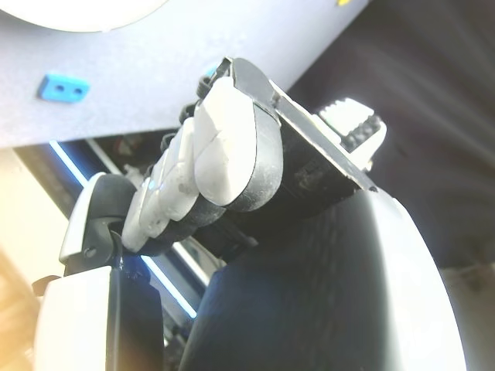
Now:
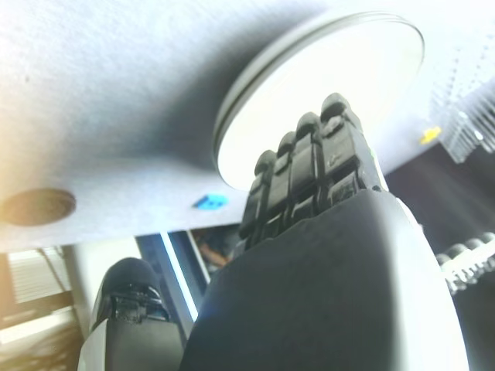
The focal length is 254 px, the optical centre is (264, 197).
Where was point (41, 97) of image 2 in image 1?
out of view
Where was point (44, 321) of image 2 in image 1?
out of view
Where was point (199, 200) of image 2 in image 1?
[39, 85]
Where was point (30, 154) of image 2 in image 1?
out of view
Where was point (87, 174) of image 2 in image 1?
out of view
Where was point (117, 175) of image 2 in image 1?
out of view
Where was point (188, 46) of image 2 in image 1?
out of view
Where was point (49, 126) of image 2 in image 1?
out of view
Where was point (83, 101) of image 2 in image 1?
out of view
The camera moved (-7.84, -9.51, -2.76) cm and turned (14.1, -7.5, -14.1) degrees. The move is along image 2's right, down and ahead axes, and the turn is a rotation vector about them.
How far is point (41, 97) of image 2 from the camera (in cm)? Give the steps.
Same point in image 1: out of view, so can't triangulate
Depth ≈ 12.2 cm
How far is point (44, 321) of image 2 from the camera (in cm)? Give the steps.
Same point in image 1: out of view, so can't triangulate
Depth ≈ 56.6 cm
